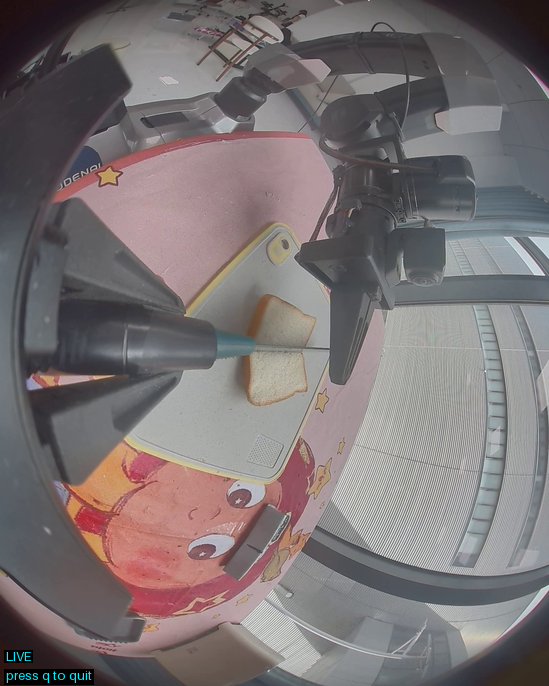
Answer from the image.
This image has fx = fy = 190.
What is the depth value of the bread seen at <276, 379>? The bread seen at <276, 379> sits about 16.9 cm away.
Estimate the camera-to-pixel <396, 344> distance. Its depth is about 92.7 cm.
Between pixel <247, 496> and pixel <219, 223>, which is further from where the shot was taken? Pixel <247, 496> lies farther out.
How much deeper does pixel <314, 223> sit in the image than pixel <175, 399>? Around 12.3 cm, I think.
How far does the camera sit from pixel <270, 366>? 16.4 cm.
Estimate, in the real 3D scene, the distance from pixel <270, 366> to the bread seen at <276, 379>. About 1.5 cm.
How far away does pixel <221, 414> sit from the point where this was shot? It's about 14.7 cm away.
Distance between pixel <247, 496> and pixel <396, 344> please approx 105.6 cm
